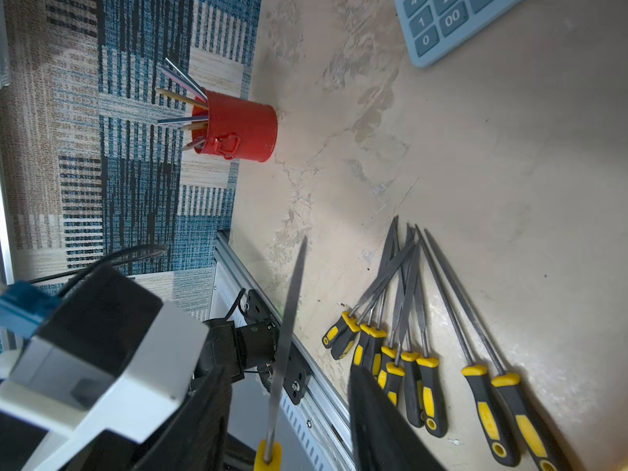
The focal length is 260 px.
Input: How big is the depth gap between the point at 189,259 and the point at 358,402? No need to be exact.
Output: 23 inches
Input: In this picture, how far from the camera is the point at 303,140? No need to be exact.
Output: 15 inches
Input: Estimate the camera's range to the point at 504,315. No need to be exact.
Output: 8 inches
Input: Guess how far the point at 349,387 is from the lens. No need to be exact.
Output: 4 inches
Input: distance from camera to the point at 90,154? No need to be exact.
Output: 18 inches
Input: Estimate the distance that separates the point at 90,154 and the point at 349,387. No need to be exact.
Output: 23 inches
